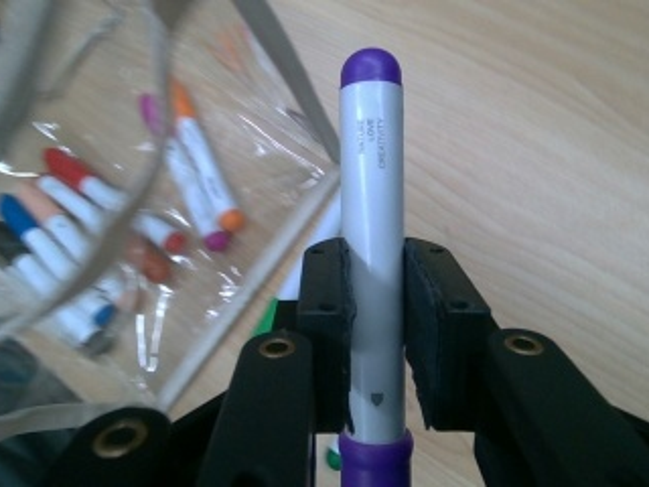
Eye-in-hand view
Input: Please verify whether the lens is less than 8.4 inches from the surface at 645,118. Answer yes or no.
Output: no
Input: Is the camera closer to the surface at 311,341 than to the surface at 134,151? Answer yes or no.
Output: yes
Input: How far into the scene is the surface at 232,78, counting from the camera?
Output: roughly 13.0 inches
Input: is the camera less than 8 inches away from the surface at 388,303
Answer yes or no.
Output: yes
Input: What depth would a depth sensor at the camera report for the surface at 147,345?
Output: roughly 11.3 inches
Input: Estimate depth: the surface at 530,240.
Output: roughly 10.4 inches
Input: If you stretched a string from the surface at 147,345 straight to the surface at 134,151, how long would it be?
Output: roughly 5.6 inches
